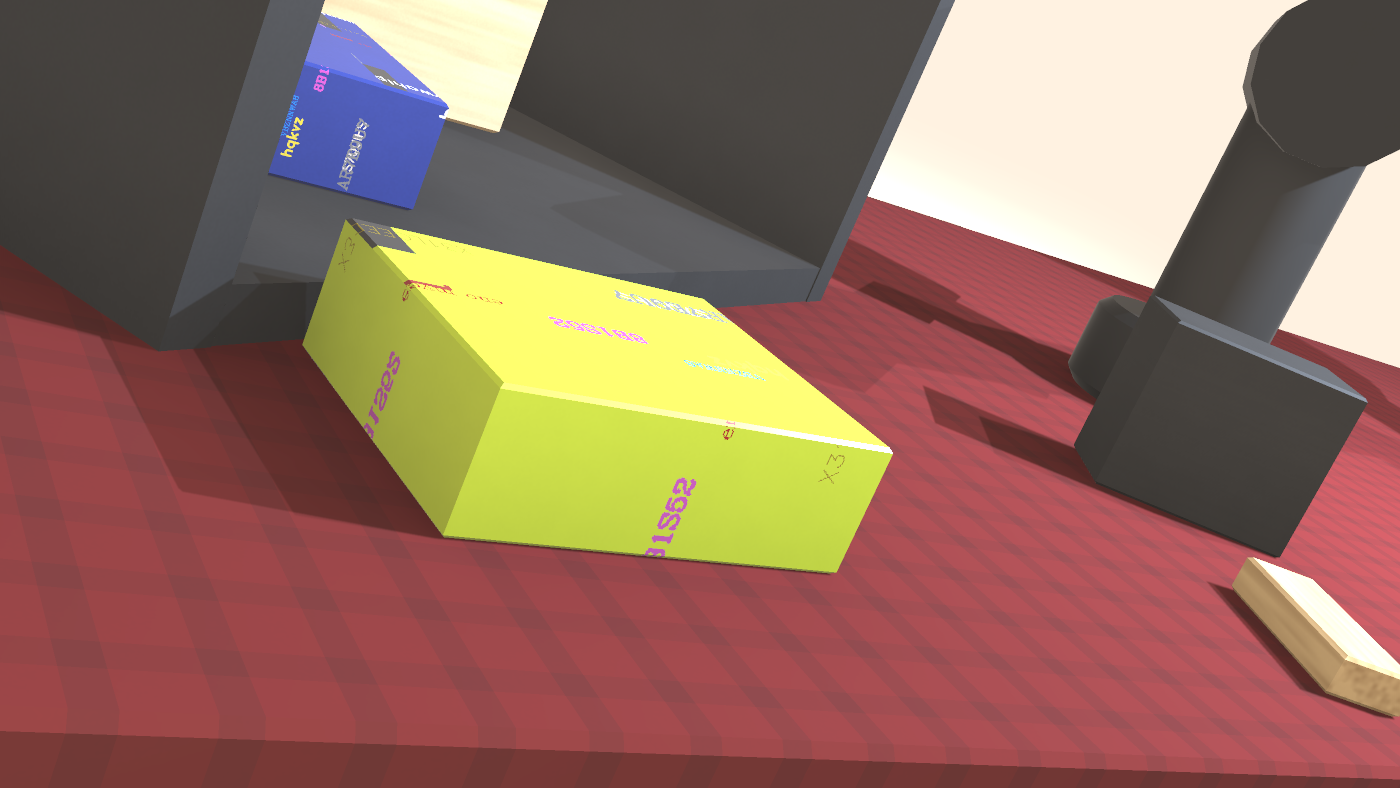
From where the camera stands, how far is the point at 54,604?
0.193 metres

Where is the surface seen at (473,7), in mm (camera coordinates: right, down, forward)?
(-74, -126, 501)

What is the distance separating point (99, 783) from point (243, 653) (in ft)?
0.084

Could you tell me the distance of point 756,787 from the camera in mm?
235

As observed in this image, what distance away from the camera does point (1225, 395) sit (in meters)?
0.454

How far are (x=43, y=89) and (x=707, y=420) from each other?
0.138 metres

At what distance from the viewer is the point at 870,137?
1.723 feet

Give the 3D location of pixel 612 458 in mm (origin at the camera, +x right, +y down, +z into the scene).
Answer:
(-15, 11, 264)

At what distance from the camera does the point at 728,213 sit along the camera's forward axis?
0.552 metres

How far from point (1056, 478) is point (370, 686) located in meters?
0.289

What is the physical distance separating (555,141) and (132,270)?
29.5 cm

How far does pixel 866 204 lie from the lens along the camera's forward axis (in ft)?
2.756

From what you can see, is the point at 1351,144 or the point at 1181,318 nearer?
the point at 1181,318

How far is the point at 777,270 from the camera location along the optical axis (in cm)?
50.6

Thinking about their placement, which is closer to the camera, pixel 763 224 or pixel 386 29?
pixel 386 29

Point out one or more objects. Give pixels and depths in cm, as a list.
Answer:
- block (1321, 636): 37.2 cm

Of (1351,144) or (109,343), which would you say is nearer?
(109,343)

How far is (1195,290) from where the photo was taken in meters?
0.577
